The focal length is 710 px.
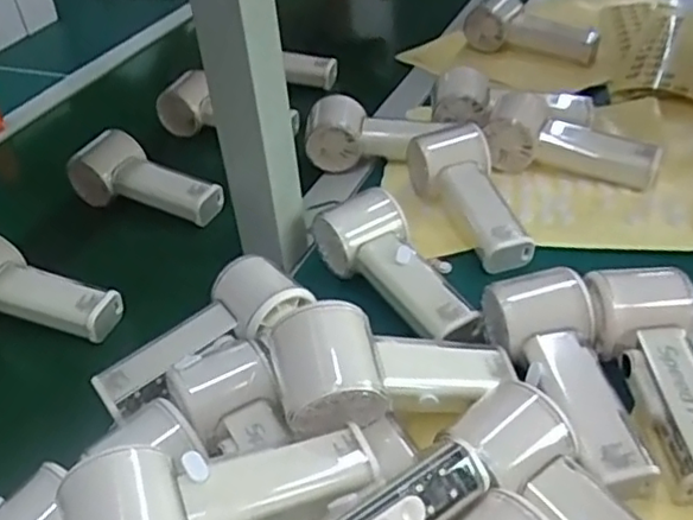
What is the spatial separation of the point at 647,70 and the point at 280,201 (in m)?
0.478

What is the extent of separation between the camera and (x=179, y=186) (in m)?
0.649

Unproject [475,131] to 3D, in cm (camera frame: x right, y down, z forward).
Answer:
(11.0, -11.0, 61.6)

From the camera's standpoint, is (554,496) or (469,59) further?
(469,59)

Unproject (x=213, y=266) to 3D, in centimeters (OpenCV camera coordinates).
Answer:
(-12.7, 0.6, 67.1)

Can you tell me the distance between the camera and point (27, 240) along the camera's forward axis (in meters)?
0.854

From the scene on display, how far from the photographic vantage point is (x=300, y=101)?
2.795 ft

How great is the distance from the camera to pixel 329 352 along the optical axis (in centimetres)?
37.4

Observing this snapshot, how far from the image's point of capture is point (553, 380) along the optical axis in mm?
434

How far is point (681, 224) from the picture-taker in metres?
0.585

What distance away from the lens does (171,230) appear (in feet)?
2.230

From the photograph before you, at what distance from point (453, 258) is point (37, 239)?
55.2cm

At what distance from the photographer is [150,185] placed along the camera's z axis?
655 mm

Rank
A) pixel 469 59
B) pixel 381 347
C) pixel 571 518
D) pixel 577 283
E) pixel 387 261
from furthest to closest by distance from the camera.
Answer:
pixel 469 59, pixel 387 261, pixel 577 283, pixel 381 347, pixel 571 518

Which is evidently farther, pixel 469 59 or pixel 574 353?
pixel 469 59

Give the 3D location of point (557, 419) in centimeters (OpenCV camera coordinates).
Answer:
(11.3, 8.6, 38.9)

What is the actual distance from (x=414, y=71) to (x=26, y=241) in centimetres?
51.6

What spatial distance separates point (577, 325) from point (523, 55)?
20.18 inches

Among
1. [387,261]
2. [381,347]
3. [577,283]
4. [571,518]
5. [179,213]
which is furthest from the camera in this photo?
[179,213]

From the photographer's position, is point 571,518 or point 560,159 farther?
point 560,159

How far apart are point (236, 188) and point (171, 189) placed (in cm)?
13.8

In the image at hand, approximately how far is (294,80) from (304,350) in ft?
1.754

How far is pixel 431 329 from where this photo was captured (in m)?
0.487
